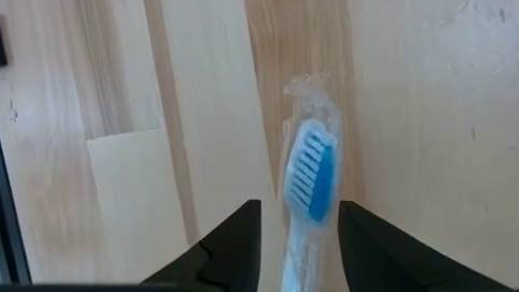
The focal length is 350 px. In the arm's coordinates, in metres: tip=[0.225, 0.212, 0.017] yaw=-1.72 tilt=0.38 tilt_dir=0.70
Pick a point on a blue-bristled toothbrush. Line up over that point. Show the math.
Blue-bristled toothbrush: pixel (311, 178)
Where the gripper would land: (312, 199)
Gap right in the picture ≈ 0.000 m
Gap up in the picture ≈ 0.007 m
Picture right, in the arm's axes = (cos(yaw), sin(yaw)) = (cos(-1.72), sin(-1.72)) = (-0.149, -0.989)
Picture up, in the arm's axes = (-sin(yaw), cos(yaw)) = (0.989, -0.149)
Move = gap right · picture right + gap up · picture up = 0.000 · (-0.149, -0.989) + 0.007 · (0.989, -0.149) = (0.007, -0.001) m
Target = tip + move = (0.225, 0.212) + (0.007, -0.001) = (0.232, 0.211) m
Distance to move = √(0.007² + (-0.001)²) = 0.007 m
Lined up before moving (within 0.02 m)? 0.007 < 0.02, so yes
